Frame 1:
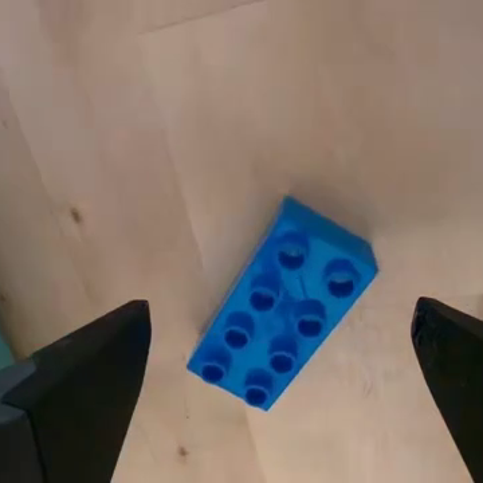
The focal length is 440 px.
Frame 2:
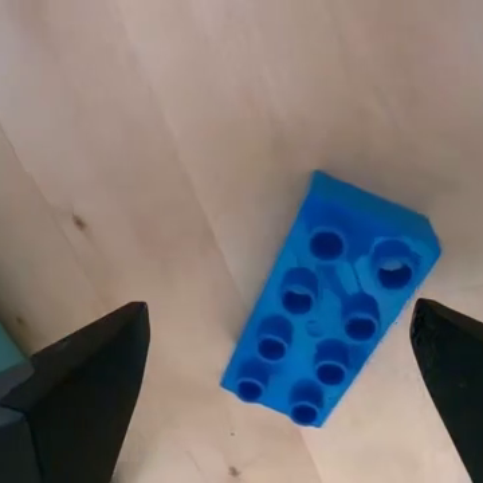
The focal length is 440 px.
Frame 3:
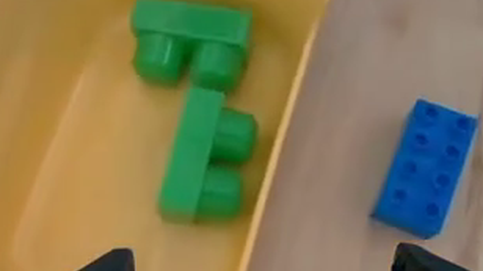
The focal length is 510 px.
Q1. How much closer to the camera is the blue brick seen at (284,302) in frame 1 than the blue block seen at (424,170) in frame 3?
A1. 11.6 cm.

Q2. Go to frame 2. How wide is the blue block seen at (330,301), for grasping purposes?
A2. 3.4 cm.

